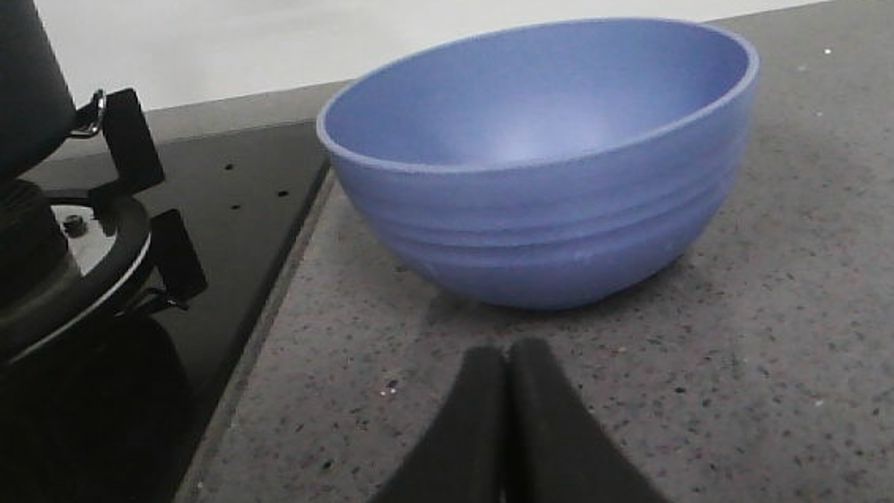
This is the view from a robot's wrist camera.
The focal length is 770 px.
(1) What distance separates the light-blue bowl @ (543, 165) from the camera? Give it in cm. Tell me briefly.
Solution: Depth: 19.9 cm.
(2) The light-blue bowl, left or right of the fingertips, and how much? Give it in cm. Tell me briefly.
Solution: Maybe 0.9 cm right.
